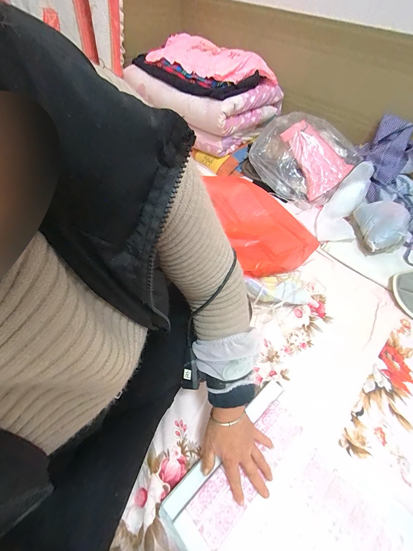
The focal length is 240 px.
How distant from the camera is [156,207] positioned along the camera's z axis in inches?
6.01

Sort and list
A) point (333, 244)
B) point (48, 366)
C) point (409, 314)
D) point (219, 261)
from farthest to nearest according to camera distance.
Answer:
point (333, 244)
point (409, 314)
point (219, 261)
point (48, 366)

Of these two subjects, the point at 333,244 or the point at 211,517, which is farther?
the point at 333,244

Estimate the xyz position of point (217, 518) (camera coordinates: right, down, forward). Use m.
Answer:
(0.018, 0.393, 0.397)

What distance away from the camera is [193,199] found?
23.3cm

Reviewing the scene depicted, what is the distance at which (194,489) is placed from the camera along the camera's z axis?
42.4 centimetres

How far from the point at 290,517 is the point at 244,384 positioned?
24.9 centimetres

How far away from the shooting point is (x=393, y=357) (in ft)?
2.063

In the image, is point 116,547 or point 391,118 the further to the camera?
point 391,118

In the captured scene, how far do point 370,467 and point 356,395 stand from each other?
0.132 m

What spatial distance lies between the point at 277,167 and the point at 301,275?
52.1 cm

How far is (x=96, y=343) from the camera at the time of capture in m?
0.174

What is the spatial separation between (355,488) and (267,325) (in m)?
0.344

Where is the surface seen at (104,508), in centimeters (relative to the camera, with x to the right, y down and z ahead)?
(-14.9, 33.7, 35.3)

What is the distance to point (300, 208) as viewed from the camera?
1001mm

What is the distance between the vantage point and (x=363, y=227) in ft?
2.911

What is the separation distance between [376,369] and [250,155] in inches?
36.55

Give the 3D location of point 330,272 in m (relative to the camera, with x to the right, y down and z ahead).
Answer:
(0.403, -0.011, 0.791)

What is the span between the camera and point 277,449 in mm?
465

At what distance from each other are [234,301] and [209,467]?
0.287 m

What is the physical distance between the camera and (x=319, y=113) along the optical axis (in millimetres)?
1144

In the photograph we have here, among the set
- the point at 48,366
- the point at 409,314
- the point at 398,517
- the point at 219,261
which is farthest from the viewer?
the point at 409,314

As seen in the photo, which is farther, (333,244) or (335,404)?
(333,244)
